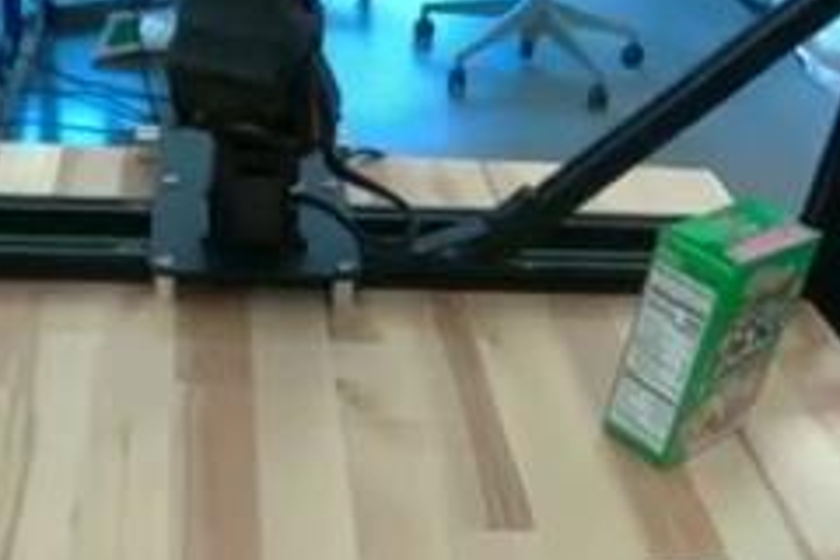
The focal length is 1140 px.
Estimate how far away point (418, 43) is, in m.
3.597
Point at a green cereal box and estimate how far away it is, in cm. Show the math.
Location: (736, 257)
Edge pixels: (664, 462), (751, 203)
Apparent size = √((751 - 664)² + (462 - 203)²) = 273 px
Actual size ≈ 13.6 cm
Depth = focal length · actual size / apparent size = 1140 · 13.6 / 273 = 56.8 cm
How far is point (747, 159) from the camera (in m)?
3.006
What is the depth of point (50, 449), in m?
0.570
